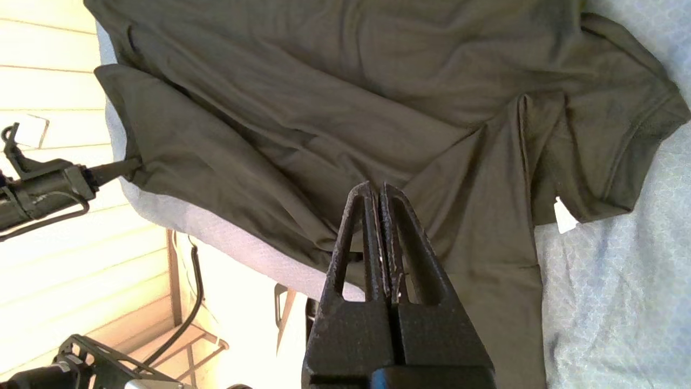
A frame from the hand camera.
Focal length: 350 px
Tell me how far it is between the spot at (539, 148) and the spot at (54, 146). I need it in cm. Just the number. -> 142.7
distance from the spot at (578, 48) to the spot at (593, 290), in cm? Just the number. -> 19.4
please estimate depth for the spot at (539, 148)
I need it in cm. Just the number. -> 26.4
Along the viewing direction, how far away is the spot at (636, 174), in cm? Just the number. -> 24.0
Kindly provide the distance between the spot at (636, 174) and the spot at (126, 34). I need it in cm. Just the number. -> 61.0
please estimate depth for the spot at (382, 74)
I need it in cm. Just the number. -> 32.9
